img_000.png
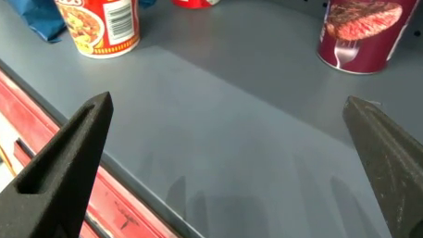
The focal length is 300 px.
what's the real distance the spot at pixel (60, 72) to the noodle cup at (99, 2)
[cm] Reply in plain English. Estimated: 7.8 centimetres.
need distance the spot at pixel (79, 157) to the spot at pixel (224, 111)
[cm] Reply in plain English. The distance is about 16.5 centimetres.
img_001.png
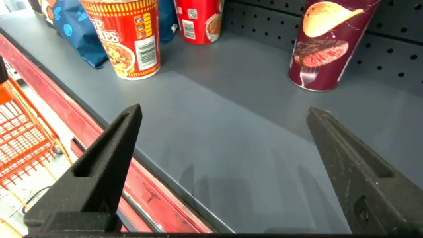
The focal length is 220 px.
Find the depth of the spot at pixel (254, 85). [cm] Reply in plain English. The camera is 28.5 centimetres from the spot at pixel (254, 85).
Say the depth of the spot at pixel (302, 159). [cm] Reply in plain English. Depth: 21.3 centimetres.
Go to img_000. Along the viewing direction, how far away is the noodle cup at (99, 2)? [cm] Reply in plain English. Looks like 24.2 centimetres.
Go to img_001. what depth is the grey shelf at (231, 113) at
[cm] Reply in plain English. It's 25.1 centimetres away.
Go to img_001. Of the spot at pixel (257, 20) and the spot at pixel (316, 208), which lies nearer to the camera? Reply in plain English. The spot at pixel (316, 208) is closer to the camera.
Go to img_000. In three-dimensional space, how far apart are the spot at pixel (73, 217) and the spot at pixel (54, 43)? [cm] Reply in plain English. Roughly 27.0 centimetres in a straight line.
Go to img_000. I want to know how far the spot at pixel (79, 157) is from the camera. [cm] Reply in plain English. It's about 9.0 centimetres away.
